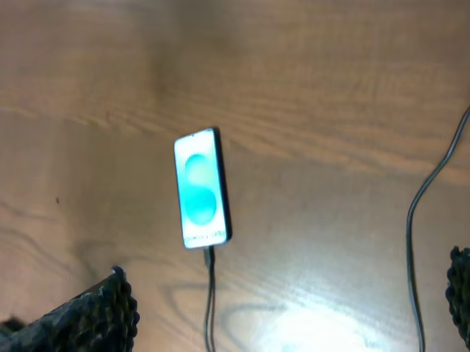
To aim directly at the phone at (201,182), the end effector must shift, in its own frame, down.
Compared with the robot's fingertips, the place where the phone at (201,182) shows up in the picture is higher.
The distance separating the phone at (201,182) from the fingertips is 0.361 meters.
